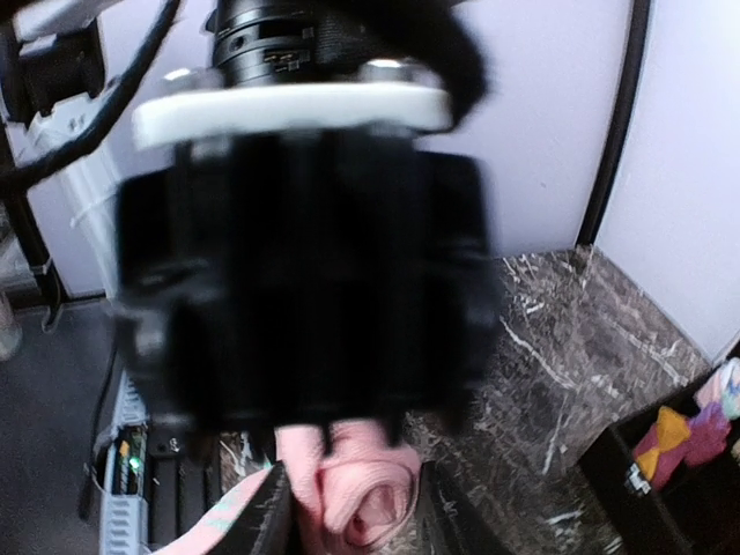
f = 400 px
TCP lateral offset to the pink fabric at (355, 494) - left 1mm
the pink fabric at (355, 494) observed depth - 79mm
